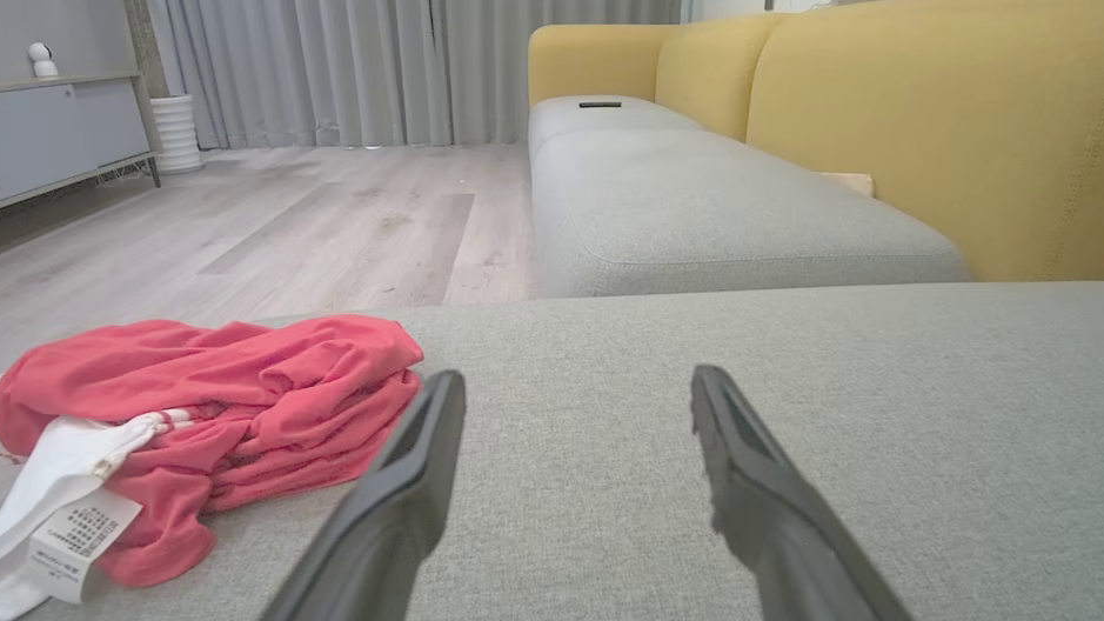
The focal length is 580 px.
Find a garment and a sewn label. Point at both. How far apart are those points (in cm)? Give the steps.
Garment: at (295, 394), depth ≈ 28.8 cm
Sewn label: at (86, 523), depth ≈ 23.3 cm
Difference in the image plane ≈ 8.1 cm
Depth difference = 28.8 - 23.3 = 5.5 cm
Distance = √(difference in the image plane² + depth difference²) = √(8.1² + 5.5²) = 9.8 cm
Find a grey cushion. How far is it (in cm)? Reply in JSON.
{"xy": [1058, 449], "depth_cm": 30.4}
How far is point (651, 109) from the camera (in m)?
2.081
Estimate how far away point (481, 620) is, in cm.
22.8
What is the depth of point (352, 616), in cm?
6.2
